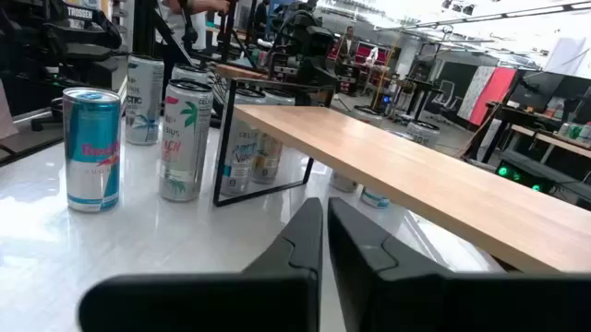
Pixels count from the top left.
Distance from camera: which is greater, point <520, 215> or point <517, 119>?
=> Measured from the camera, the farther of point <520, 215> and point <517, 119> is point <517, 119>.
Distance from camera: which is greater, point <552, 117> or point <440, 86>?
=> Measured from the camera, the farther of point <552, 117> and point <440, 86> is point <440, 86>.
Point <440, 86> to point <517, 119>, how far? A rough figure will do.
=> From point <440, 86> to point <517, 119> it is 108 cm.
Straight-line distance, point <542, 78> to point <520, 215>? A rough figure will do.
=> The real-world distance between point <542, 78> and point <520, 215> is approximately 362 cm.
